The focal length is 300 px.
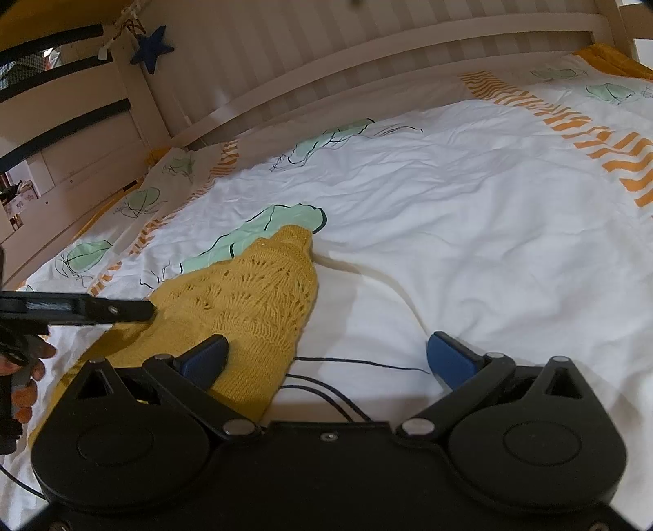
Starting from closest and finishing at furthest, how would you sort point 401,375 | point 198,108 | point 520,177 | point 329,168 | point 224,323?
point 401,375 < point 224,323 < point 520,177 < point 329,168 < point 198,108

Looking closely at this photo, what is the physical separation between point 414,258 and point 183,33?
142.4cm

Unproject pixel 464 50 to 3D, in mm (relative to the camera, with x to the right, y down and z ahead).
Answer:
(428, -697, 720)

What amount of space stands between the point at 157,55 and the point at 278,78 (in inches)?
25.96

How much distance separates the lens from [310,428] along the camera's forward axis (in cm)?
6.0

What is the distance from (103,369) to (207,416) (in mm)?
40

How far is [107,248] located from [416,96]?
0.921m

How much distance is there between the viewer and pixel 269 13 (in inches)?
31.79

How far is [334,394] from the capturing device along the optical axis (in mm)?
117

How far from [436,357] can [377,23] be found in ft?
3.487

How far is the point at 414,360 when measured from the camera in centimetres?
11.7

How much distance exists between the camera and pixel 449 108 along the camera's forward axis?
49.9cm

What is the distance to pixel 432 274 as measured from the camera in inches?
6.12

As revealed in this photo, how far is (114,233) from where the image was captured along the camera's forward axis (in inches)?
27.22

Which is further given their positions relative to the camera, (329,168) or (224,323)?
(329,168)

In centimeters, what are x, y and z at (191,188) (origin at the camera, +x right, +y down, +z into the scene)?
(-44.6, -25.6, 88.1)

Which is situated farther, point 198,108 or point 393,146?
point 198,108

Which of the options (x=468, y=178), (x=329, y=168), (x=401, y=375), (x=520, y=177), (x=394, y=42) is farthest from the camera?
(x=394, y=42)

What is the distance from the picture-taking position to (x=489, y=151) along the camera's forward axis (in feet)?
0.870

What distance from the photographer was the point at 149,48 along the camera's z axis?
0.920 m

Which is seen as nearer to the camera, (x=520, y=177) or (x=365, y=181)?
(x=520, y=177)

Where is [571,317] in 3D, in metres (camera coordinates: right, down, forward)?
(0.100, 0.021, 0.096)

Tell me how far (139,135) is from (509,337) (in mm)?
1485
